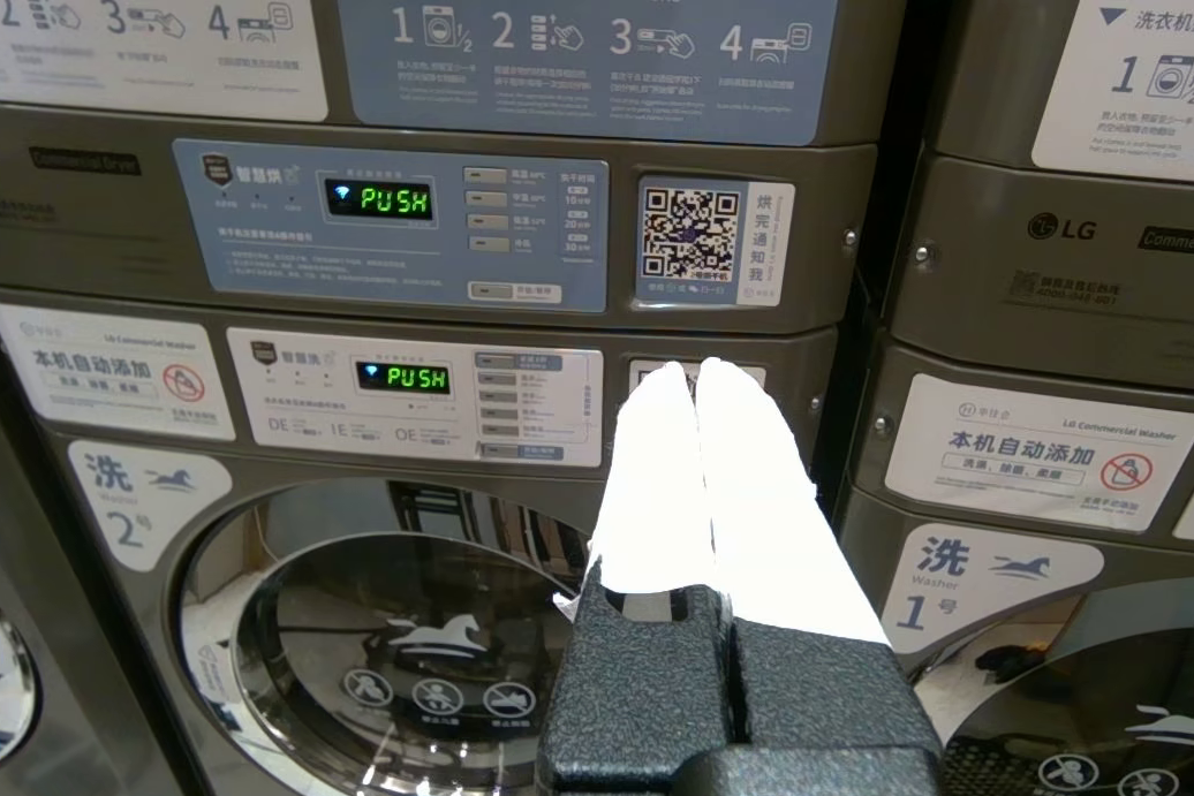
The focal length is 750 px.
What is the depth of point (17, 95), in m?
0.477
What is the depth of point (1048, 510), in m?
0.560
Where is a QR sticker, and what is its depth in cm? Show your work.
Position in the image: (692, 217)
Edges: (642, 231), (737, 236)
Size in the image = √((737 - 642)² + (236 - 231)²) = 95 px
Physical size ≈ 6.3 cm
Depth = focal length · physical size / size in the image = 750 · 6.3 / 95 = 49.7 cm
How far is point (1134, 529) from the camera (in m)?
0.555
